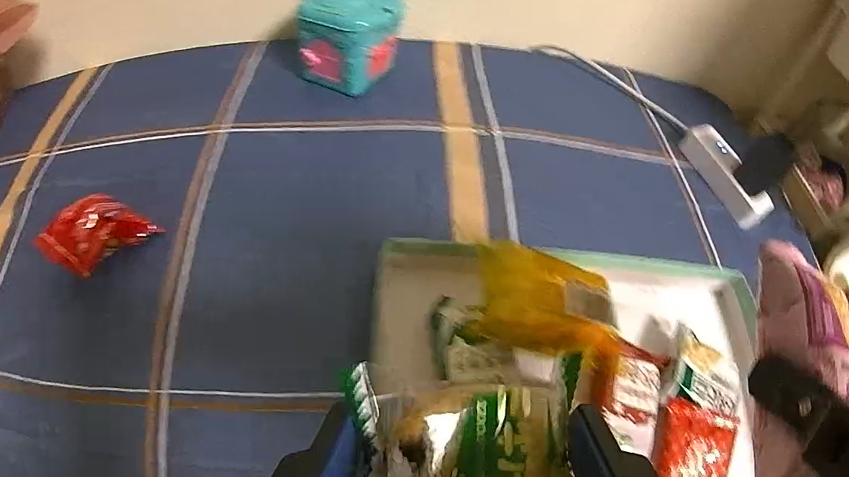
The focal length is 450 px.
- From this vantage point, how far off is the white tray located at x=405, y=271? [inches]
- Roughly 11.4 in
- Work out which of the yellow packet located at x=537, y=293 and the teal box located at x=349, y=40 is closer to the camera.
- The yellow packet
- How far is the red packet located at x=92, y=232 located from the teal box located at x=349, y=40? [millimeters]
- Roughly 243 mm
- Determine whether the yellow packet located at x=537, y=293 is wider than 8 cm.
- No
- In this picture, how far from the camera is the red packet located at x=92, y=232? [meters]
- Roughly 0.221 m
